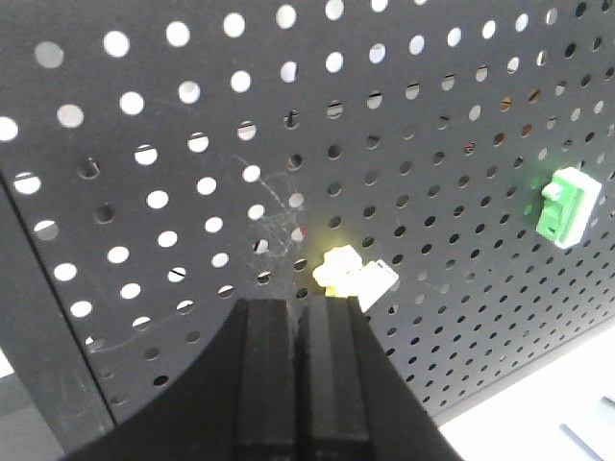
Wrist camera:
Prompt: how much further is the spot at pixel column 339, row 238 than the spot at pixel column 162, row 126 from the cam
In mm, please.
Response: 55

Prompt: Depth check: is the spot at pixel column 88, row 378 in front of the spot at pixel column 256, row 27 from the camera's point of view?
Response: no

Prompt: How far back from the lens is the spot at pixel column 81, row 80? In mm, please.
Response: 131

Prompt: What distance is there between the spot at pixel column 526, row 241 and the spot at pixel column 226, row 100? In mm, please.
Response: 196

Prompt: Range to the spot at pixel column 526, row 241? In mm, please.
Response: 265

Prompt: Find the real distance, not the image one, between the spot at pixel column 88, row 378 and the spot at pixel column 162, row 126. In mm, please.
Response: 103

